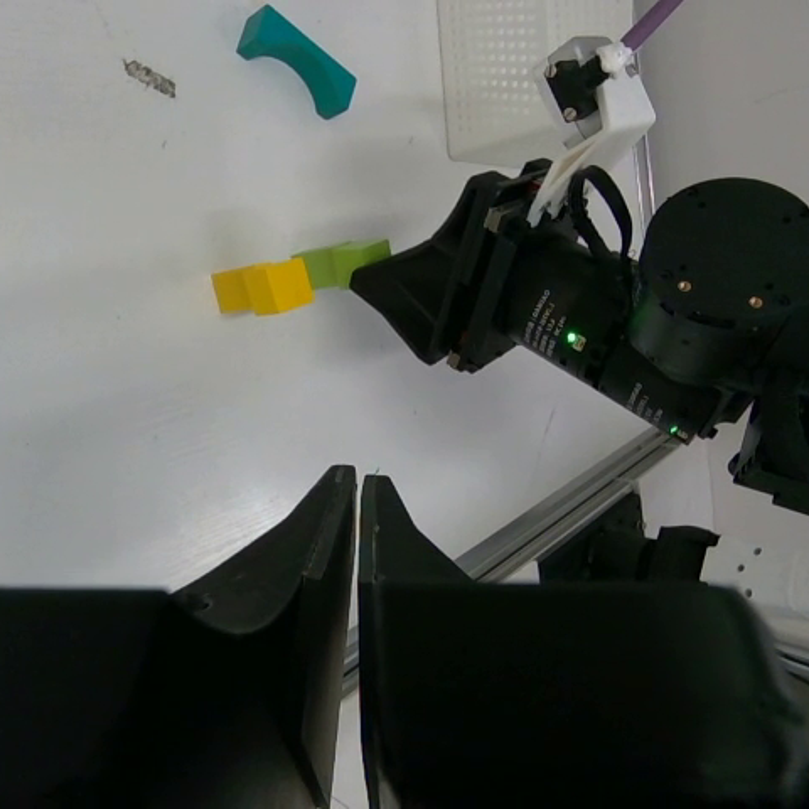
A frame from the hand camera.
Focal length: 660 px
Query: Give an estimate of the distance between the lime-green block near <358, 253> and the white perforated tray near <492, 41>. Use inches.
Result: 9.0 inches
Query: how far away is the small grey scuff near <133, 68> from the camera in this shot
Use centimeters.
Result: 36.6 centimeters
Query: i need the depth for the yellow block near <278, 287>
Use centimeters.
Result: 35.1 centimeters
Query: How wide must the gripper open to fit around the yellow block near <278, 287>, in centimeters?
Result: 3.3 centimeters
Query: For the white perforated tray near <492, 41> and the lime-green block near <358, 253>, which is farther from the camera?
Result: the white perforated tray
